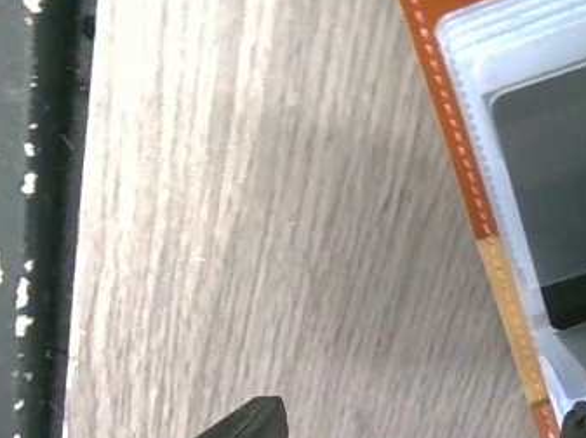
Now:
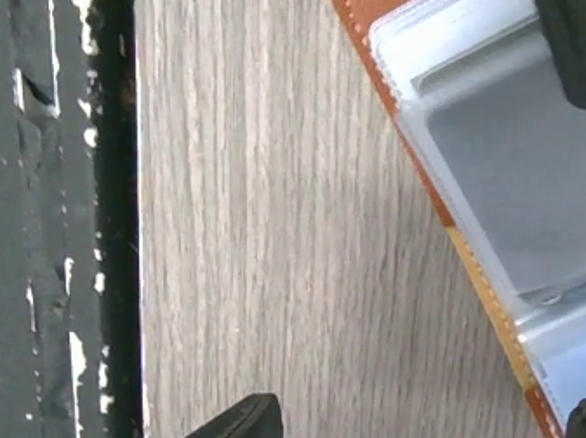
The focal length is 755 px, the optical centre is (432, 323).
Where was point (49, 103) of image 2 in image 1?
out of view
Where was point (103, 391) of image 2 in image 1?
[21, 311]
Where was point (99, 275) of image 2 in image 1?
[30, 175]
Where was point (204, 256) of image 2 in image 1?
[169, 169]
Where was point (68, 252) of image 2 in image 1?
out of view
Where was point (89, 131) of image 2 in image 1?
out of view
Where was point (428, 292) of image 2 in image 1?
[429, 242]
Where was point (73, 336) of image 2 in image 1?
out of view
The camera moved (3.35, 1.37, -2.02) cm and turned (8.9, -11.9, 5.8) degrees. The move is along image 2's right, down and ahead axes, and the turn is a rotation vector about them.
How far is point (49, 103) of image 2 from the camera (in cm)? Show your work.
Match in image 1: out of view, so can't triangulate
Depth by eye ≈ 17.5 cm
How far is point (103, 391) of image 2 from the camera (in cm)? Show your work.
Match in image 1: (21, 311)
Lens distortion: small
With the camera's turn undone = (21, 311) rotated by (-8.9, 11.9, -5.8) degrees = (209, 457)
Parallax in x = 209 - 103 = 106 px
Pixels from centre = 209 - 432 = -223 px
Depth = (focal length · move right - pixels from centre · move ahead) / parallax = (755 · 3.35 - (-223) · (-2.02)) / 106 = (2529.25 - 450.46) / 106 = 2078.79 / 106 = 19.6 cm
